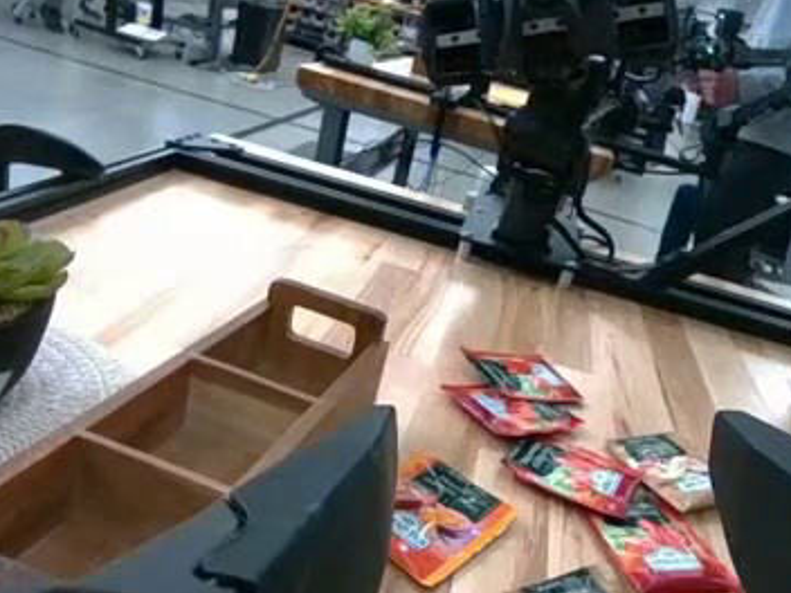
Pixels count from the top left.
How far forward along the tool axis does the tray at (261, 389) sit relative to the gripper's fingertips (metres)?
About 0.215m

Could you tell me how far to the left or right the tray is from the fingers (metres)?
Left 0.125m

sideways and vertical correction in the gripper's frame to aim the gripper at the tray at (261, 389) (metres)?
Left 0.125m, then down 0.091m

